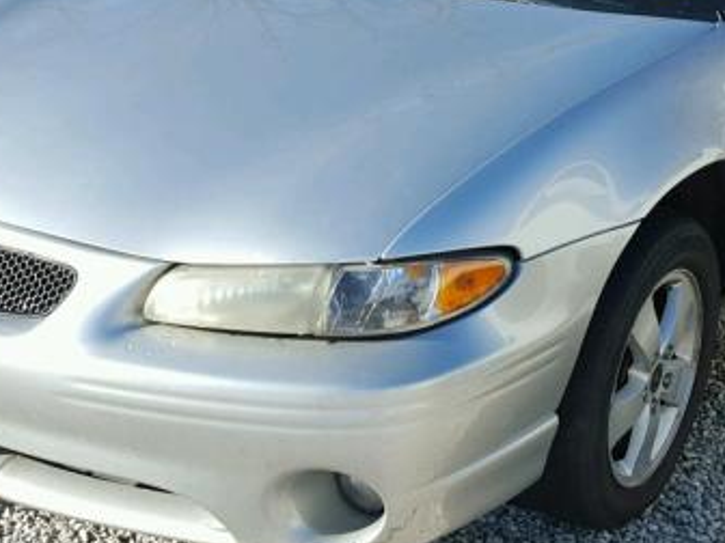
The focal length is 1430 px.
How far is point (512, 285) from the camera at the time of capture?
2536mm

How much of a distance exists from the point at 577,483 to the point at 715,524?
511 mm

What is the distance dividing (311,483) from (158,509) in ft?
0.98

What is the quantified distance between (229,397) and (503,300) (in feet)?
1.68

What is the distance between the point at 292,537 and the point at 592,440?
2.17 ft

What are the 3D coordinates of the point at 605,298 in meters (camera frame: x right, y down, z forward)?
(0.48, 0.05, 2.82)

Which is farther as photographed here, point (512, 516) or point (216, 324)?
point (512, 516)

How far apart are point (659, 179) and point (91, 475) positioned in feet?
4.14

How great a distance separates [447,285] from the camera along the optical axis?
8.13ft

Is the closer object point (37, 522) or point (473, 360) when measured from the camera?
point (473, 360)

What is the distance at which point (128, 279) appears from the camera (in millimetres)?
2481

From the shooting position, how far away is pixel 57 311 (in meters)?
2.50

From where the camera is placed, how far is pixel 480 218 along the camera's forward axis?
8.26 feet

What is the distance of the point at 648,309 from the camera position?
3.04 m

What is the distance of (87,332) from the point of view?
2466mm

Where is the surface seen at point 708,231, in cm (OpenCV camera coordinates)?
(83, -10, 339)

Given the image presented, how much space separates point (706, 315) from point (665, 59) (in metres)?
0.62

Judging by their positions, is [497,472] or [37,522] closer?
[497,472]

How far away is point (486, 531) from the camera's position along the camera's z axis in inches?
123

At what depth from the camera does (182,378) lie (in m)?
2.41

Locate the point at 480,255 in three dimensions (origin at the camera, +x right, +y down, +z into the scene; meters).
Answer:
(0.21, -0.03, 2.51)
